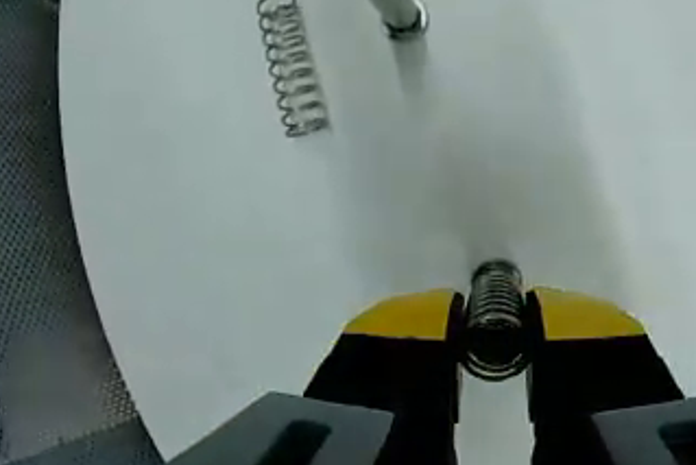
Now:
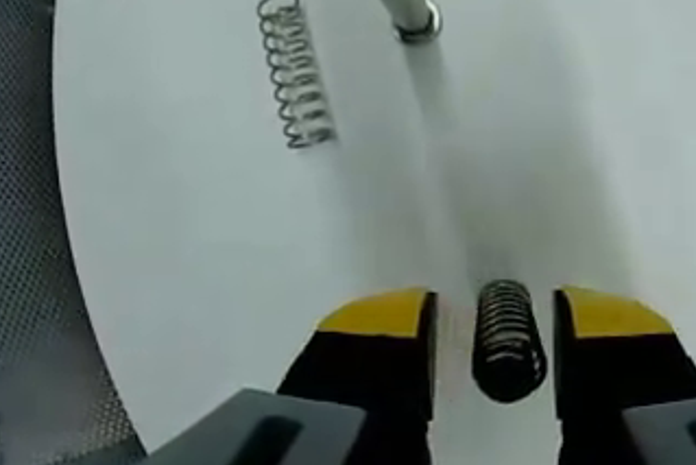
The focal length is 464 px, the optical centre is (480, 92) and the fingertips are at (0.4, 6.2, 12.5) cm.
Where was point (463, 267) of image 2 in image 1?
[457, 254]
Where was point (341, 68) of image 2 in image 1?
[335, 62]
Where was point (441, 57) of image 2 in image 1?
[429, 52]
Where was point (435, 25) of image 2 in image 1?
[422, 22]
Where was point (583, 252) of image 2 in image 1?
[573, 241]
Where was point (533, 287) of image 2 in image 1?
[525, 273]
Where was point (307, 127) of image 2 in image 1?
[304, 117]
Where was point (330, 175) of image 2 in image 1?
[325, 163]
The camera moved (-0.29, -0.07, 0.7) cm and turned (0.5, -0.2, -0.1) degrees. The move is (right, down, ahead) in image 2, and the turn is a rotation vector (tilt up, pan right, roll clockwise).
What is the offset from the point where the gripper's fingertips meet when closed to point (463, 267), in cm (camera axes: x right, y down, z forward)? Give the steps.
In image 1: (457, 254)
Lens distortion: too large to triangulate
Depth ≈ 13.6 cm
Right of the camera ≈ -0.5 cm
Down from the camera ≈ 5.4 cm
From the fingertips = (right, down, depth) − fingertips = (-0.5, 5.4, 13.6) − (0.4, 6.2, 12.5) = (-0.9, -0.8, 1.1) cm
Between the fingers? maybe
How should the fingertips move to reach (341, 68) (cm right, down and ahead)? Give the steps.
In image 1: (335, 62)
Lens distortion: small
Without the rotation = (335, 62) rotated by (-0.5, 0.2, 0.1) degrees = (337, 66)
Shift in x = 337 − 341 = -4 px, too small to triangulate
Depth ≈ 14.9 cm
Right of the camera = (x − centre x) × depth ÷ focal length = (341 − 480) × 14.9 ÷ 464 = -4.5 cm
Down from the camera = (y − centre y) × depth ÷ focal length = (68 − 92) × 14.9 ÷ 464 = -0.8 cm
From the fingertips = (right, down, depth) − fingertips = (-4.5, -0.8, 14.9) − (0.4, 6.2, 12.5) = (-4.9, -7.0, 2.4) cm
Between the fingers? no
